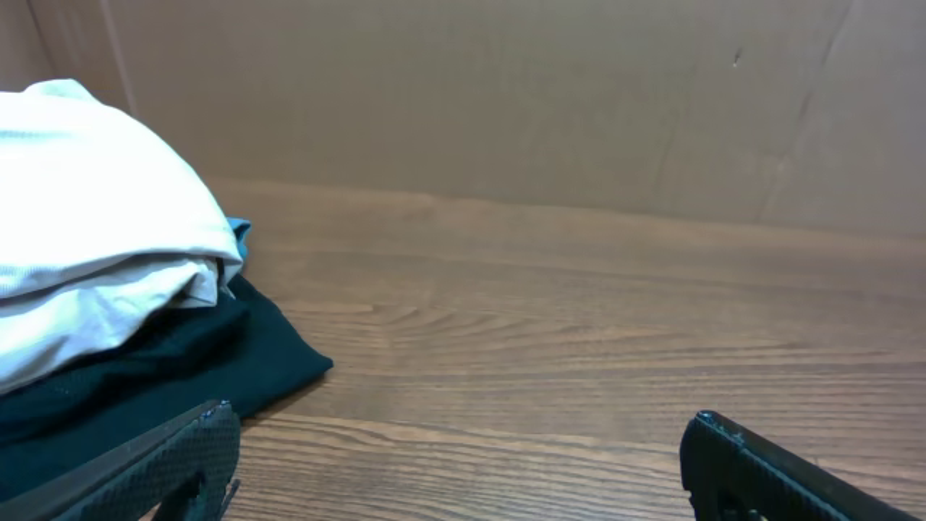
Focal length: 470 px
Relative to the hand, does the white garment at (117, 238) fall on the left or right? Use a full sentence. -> Relative to my fingers, the white garment at (117, 238) is on my left.
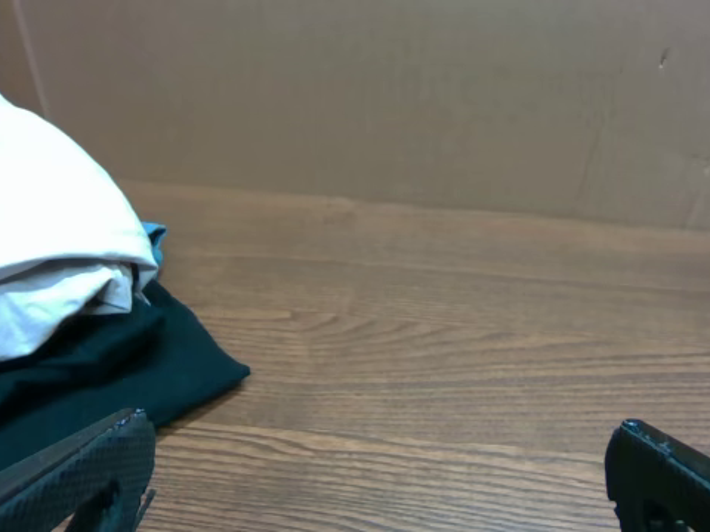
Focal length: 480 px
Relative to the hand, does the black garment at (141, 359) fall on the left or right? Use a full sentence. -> Relative to my fingers, the black garment at (141, 359) is on my left.
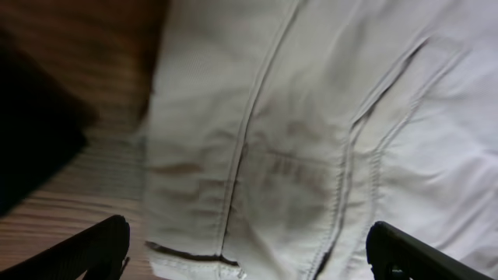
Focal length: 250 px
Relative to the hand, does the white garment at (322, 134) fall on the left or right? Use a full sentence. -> Relative to my fingers, the white garment at (322, 134) is on my right.
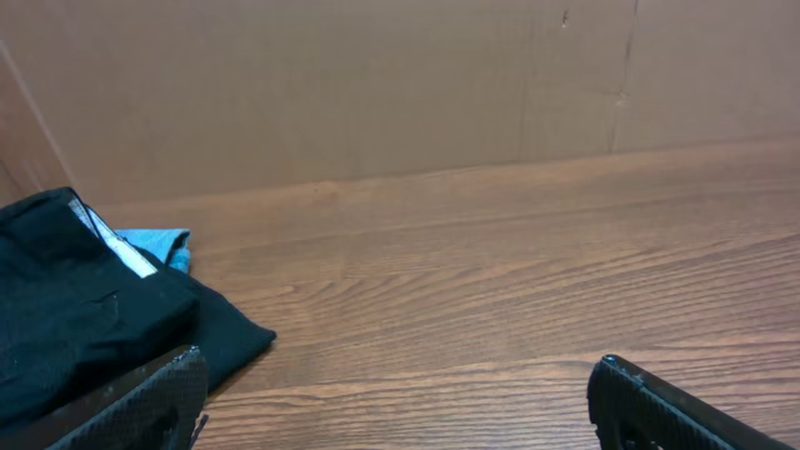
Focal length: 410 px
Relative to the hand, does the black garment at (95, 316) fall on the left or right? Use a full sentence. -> Relative to my fingers, the black garment at (95, 316) is on my left.
